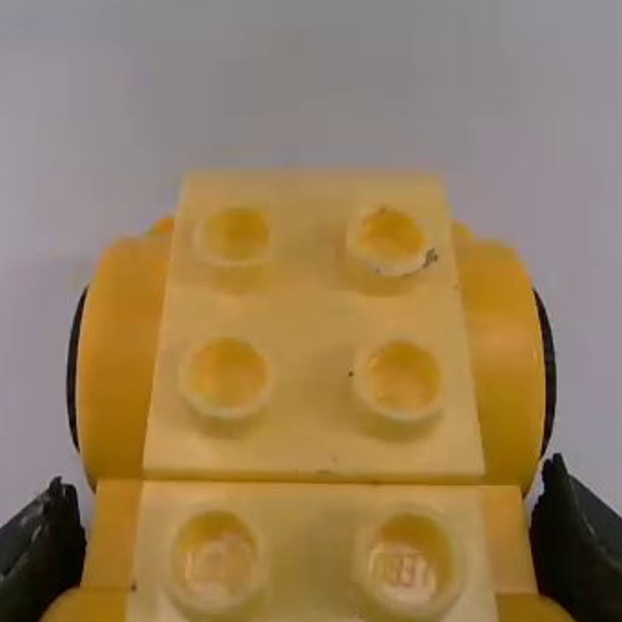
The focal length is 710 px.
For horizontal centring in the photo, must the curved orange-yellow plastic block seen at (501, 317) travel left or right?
left
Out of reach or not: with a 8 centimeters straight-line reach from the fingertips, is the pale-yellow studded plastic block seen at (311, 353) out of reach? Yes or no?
no
